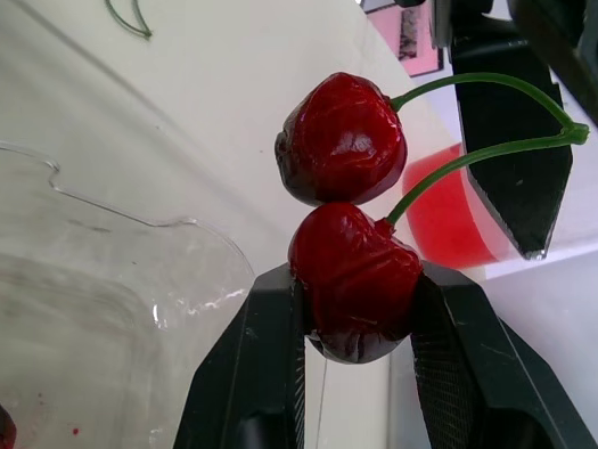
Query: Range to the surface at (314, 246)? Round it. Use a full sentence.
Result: The surface at (314, 246) has a depth from the camera of 8 centimetres.
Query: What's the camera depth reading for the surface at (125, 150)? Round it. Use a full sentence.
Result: The photo places the surface at (125, 150) at a depth of 27 centimetres.
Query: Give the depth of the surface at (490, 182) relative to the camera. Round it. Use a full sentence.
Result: Relative to the camera, the surface at (490, 182) sits at a depth of 12 centimetres.
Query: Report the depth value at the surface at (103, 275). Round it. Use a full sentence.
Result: Along the camera's viewing axis, the surface at (103, 275) is 24 centimetres out.
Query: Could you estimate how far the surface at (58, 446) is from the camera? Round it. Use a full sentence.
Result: From where the picture was taken, the surface at (58, 446) is about 20 centimetres away.
